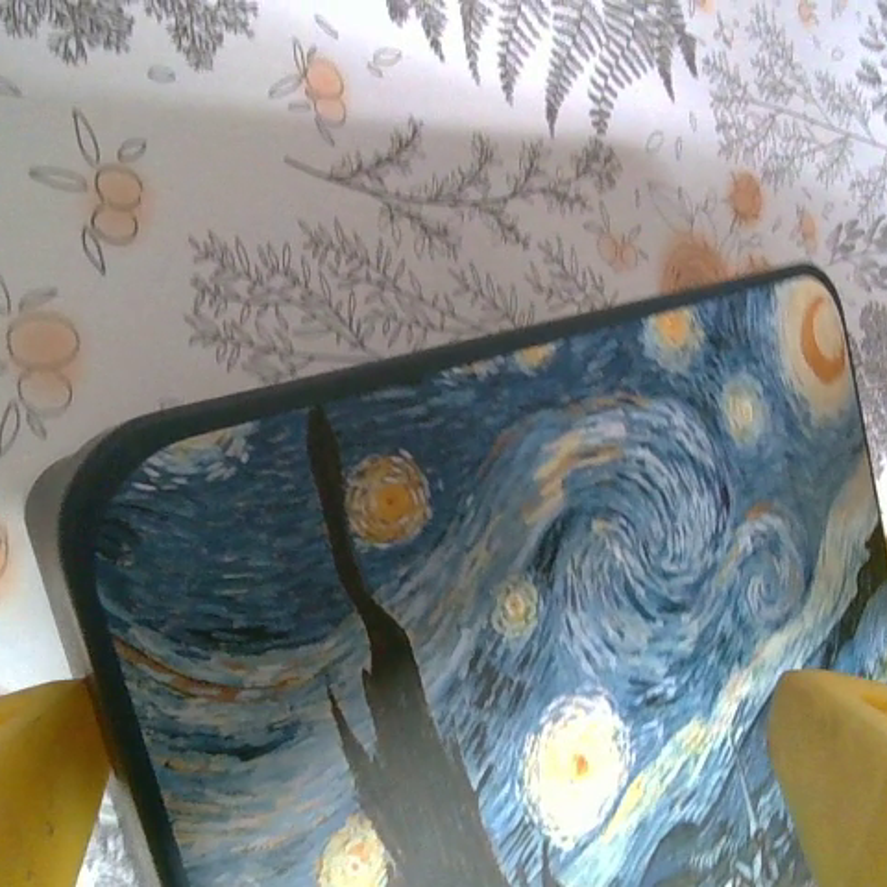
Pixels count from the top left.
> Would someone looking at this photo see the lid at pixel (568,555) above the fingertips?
yes
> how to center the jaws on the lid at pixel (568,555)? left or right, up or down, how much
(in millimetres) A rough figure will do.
21 mm to the right, 6 mm up
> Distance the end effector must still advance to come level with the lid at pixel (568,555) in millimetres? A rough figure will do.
~27 mm
